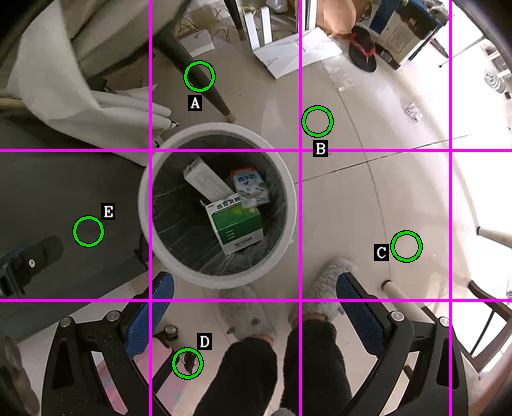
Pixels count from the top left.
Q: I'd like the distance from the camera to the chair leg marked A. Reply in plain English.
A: Depth: 0.253 m.
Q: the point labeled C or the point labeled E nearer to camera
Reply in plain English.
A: The point labeled E, by the look of it.
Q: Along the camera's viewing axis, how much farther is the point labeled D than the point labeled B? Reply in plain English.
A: Something like 0.103 m.
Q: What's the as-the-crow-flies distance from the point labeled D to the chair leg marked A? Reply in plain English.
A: 0.870 m
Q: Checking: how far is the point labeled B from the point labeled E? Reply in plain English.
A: Close to 0.618 m.
